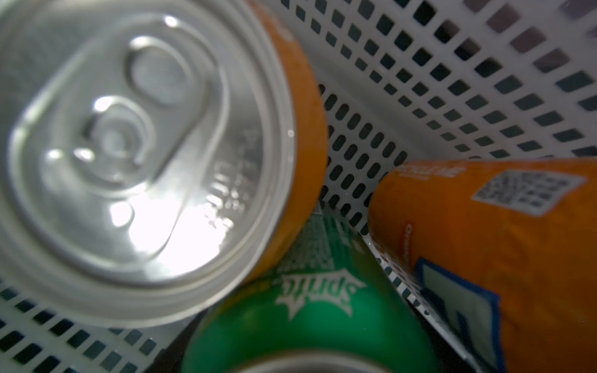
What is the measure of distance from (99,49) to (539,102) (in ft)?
0.507

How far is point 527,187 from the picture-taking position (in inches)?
2.43

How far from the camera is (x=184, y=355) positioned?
0.069 m

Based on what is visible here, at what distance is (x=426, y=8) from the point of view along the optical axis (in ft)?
0.310

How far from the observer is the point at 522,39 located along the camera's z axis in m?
0.083

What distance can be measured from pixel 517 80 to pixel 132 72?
137mm

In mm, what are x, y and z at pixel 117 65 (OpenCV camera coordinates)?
(-42, -26, 54)

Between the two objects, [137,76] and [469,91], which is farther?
[469,91]

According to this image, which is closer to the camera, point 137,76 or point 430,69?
point 137,76

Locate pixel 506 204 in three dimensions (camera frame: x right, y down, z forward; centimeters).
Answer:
(5.7, 0.5, 6.1)

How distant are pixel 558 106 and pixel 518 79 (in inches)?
0.74

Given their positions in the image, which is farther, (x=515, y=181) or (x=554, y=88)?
(x=554, y=88)

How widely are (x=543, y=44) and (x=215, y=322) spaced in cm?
14.0

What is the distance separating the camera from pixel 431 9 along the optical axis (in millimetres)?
94

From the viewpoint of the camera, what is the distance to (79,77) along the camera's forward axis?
53 millimetres

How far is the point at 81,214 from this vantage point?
0.051 meters

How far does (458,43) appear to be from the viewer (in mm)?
94

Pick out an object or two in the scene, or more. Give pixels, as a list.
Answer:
- green can (310, 321)
- orange can (130, 152)
